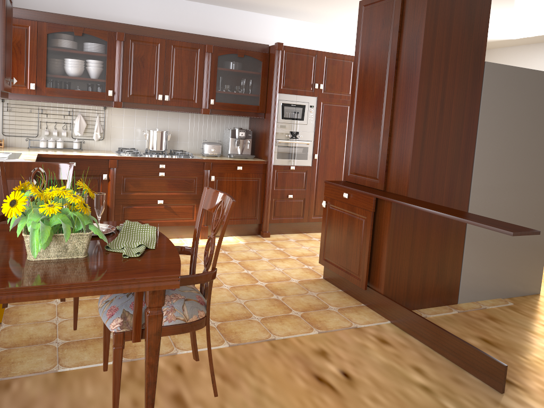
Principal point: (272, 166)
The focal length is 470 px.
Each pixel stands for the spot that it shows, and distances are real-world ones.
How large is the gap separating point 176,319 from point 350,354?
132 centimetres

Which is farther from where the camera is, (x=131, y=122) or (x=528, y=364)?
(x=131, y=122)

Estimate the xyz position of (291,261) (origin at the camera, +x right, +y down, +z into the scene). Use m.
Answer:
(0.18, 0.85, 4.20)

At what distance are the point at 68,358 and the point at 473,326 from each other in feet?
8.00

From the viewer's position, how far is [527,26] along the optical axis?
5081mm

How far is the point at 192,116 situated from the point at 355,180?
227 centimetres

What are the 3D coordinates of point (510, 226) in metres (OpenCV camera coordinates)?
(1.19, 0.30, 2.34)

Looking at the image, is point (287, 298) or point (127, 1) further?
point (127, 1)

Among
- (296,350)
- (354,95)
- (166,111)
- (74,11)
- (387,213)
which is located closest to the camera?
(296,350)

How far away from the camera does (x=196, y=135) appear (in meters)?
5.22

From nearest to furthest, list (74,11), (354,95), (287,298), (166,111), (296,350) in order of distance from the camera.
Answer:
1. (296,350)
2. (287,298)
3. (354,95)
4. (74,11)
5. (166,111)

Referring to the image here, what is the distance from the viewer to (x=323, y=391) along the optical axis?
2.20 metres

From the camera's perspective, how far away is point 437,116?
124 inches

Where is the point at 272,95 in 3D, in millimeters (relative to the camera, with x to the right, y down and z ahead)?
(3, -736, 4863)

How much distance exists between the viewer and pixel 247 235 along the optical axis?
5001 millimetres

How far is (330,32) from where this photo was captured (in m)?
5.77

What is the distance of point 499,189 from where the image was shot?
3.48 metres

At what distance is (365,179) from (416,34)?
3.55 feet

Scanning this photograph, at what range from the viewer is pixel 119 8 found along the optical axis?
15.5 ft

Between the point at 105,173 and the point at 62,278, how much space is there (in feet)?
10.3

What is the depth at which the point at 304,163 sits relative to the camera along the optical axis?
5.18 m

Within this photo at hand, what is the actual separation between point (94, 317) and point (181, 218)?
6.27 ft

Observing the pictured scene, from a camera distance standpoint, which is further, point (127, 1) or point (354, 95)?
point (127, 1)
